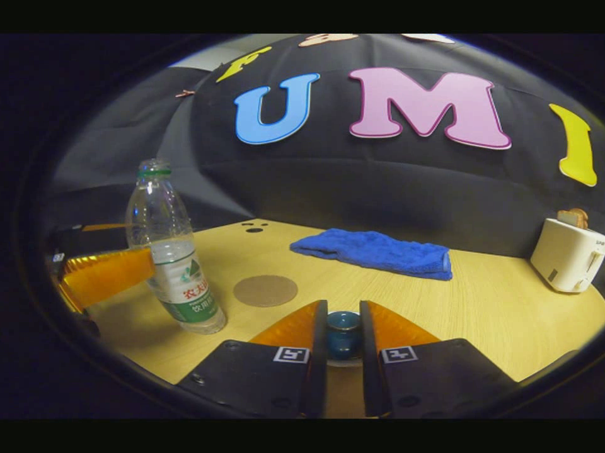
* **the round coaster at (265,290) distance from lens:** 12.2 inches
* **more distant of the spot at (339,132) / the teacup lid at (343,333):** The spot at (339,132)
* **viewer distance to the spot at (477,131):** 10.8 inches
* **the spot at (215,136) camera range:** 29.3 inches
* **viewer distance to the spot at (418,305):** 8.9 inches
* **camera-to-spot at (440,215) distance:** 15.7 inches
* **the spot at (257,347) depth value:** 2.9 inches
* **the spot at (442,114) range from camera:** 12.2 inches
